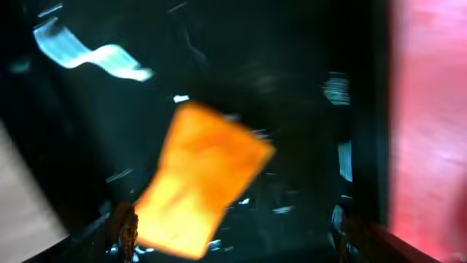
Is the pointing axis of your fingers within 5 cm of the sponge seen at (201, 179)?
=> Yes.
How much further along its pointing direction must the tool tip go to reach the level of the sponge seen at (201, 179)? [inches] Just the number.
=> 2.1
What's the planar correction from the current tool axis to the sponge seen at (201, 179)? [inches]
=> 0.8 left, 0.9 down
